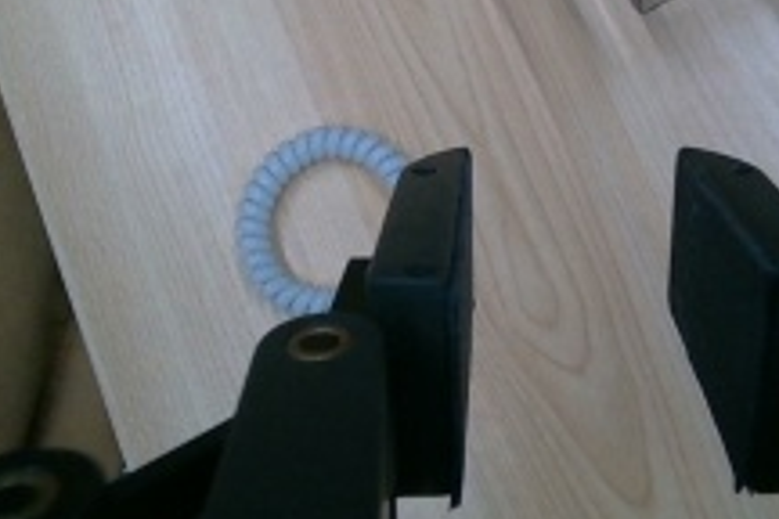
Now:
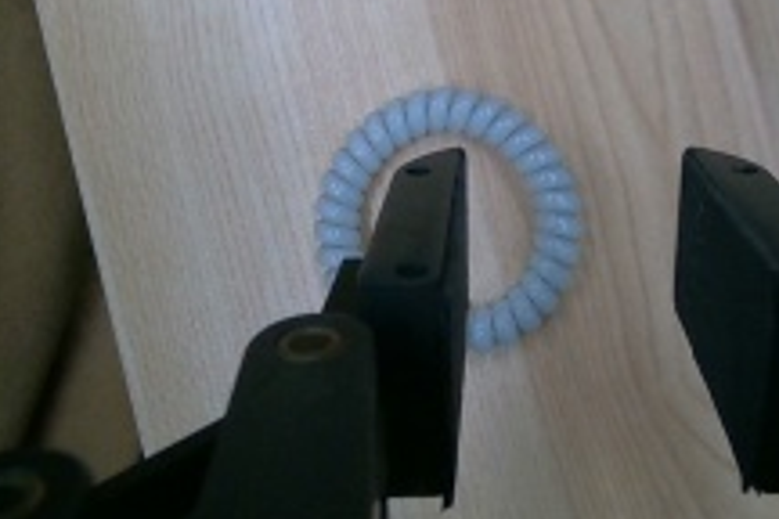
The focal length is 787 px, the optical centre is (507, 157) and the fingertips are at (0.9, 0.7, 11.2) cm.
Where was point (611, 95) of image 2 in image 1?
[441, 116]
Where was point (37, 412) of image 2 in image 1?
[33, 423]
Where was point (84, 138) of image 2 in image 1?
[54, 210]
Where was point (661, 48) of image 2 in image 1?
[472, 79]
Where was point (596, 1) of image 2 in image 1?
[422, 54]
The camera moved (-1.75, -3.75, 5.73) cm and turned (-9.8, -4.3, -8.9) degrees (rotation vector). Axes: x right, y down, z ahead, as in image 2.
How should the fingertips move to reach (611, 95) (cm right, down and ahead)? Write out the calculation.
In image 1: (441, 116)
Lens distortion: small
Corrected for the turn = (441, 116) rotated by (9.8, 4.3, 8.9) degrees = (517, -26)
Parallax in y = -26 - 95 = -121 px
Pixels from centre = -26 - 157 = -183 px
Depth = (focal length × move down - pixels from centre × move ahead) / parallax = (787 × (-3.75) - (-183) × 5.73) / (-121) = (-2951.25 - (-1048.59)) / (-121) = -1902.66 / (-121) = 15.7 cm
Right of the camera = (x - centre x) × depth / focal length = (611 - 507) × 15.7 / 787 = 2.1 cm
Down from the camera = (y - centre y) × depth / focal length = (95 - 157) × 15.7 / 787 = -1.2 cm
Offset = (right, down, depth) - fingertips = (2.1, -1.2, 15.7) - (0.9, 0.7, 11.2) = (1.2, -1.9, 4.5) cm
Between the fingers? no
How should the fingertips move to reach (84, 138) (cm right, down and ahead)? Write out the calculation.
In image 1: (54, 210)
Lens distortion: small
Corrected for the turn = (54, 210) rotated by (9.8, 4.3, 8.9) degrees = (133, 12)
Parallax in y = 12 - 138 = -126 px
Pixels from centre = 12 - 157 = -145 px
Depth = (focal length × move down - pixels from centre × move ahead) / parallax = (787 × (-3.75) - (-145) × 5.73) / (-126) = (-2951.25 - (-830.85)) / (-126) = -2120.4 / (-126) = 16.8 cm
Right of the camera = (x - centre x) × depth / focal length = (84 - 507) × 16.8 / 787 = -9.0 cm
Down from the camera = (y - centre y) × depth / focal length = (138 - 157) × 16.8 / 787 = -0.4 cm
Offset = (right, down, depth) - fingertips = (-9.0, -0.4, 16.8) - (0.9, 0.7, 11.2) = (-9.9, -1.1, 5.6) cm
Between the fingers? no
